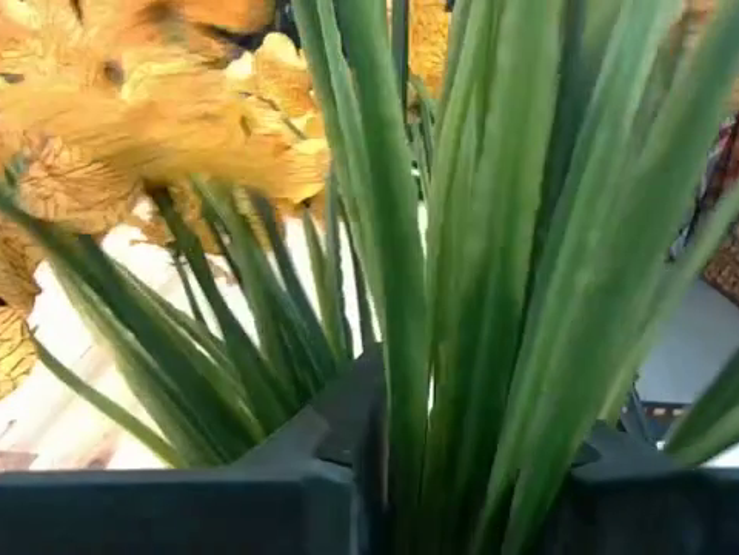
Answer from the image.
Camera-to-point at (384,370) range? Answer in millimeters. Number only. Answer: 87
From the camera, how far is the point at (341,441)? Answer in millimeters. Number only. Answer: 64
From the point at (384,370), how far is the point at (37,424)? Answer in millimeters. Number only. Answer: 322
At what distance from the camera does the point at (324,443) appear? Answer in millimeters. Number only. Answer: 64
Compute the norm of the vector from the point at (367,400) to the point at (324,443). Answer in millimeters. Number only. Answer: 15
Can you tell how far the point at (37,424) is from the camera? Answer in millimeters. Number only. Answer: 316
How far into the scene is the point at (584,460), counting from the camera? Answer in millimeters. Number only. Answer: 59
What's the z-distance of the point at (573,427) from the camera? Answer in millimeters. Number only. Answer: 66
